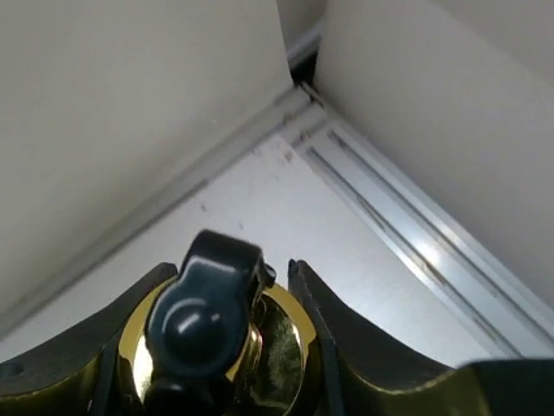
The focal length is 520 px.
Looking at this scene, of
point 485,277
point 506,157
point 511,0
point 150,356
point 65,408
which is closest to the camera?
point 65,408

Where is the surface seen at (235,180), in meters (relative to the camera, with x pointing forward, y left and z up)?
(0.536, 0.044, 0.028)

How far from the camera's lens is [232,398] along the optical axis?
8.7 centimetres

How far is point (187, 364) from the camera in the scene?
82mm

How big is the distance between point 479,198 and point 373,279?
0.399 ft

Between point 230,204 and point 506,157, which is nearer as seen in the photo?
point 506,157

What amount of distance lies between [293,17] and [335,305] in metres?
0.46

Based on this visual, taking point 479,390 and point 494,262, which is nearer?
point 479,390

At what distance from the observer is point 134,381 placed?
0.295 feet

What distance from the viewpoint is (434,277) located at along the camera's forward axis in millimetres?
478

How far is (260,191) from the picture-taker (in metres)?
0.53

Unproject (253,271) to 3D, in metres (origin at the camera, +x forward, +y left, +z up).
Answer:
(0.092, 0.004, -0.011)

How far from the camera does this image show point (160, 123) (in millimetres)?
484

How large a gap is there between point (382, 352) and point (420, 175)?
464mm

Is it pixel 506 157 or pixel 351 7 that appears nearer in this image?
pixel 506 157

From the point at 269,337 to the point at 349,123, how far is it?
493mm

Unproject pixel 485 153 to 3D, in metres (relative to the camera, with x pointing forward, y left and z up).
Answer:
(0.449, -0.178, 0.047)

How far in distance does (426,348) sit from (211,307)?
39.8cm

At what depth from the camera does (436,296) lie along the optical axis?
46.3cm

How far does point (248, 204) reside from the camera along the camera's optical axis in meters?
0.52

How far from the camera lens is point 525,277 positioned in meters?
0.47

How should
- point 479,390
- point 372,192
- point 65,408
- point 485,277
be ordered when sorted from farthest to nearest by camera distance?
1. point 372,192
2. point 485,277
3. point 65,408
4. point 479,390

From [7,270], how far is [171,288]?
18.23 inches
